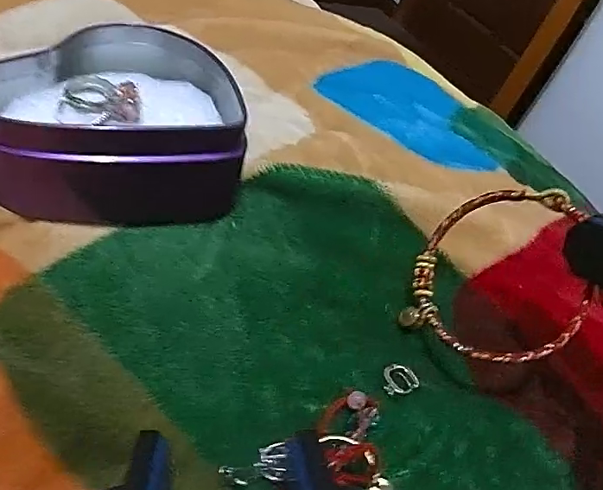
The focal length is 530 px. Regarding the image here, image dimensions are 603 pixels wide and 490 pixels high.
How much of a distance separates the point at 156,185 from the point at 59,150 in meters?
0.032

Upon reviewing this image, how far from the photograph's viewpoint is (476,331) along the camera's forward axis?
0.176 m

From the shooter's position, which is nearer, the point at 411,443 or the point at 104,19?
the point at 411,443

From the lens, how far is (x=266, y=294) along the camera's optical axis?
0.160 meters

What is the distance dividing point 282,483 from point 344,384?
36 mm

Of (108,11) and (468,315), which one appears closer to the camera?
(468,315)

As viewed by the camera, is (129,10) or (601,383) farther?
(129,10)

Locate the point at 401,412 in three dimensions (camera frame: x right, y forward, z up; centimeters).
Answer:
(2.9, 14.4, -4.7)

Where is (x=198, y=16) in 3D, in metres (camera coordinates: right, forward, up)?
(-0.056, 0.289, 0.136)

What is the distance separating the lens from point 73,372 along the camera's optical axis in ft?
0.396

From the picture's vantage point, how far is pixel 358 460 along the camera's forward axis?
0.129m

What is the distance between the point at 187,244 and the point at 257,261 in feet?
0.075

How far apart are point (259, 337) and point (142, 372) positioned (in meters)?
0.035

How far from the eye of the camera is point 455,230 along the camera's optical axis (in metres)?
0.203

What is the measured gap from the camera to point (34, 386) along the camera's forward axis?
0.109 meters

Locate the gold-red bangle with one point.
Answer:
(489, 275)

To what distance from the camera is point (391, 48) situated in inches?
13.23

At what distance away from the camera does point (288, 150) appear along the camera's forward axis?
21.4 cm
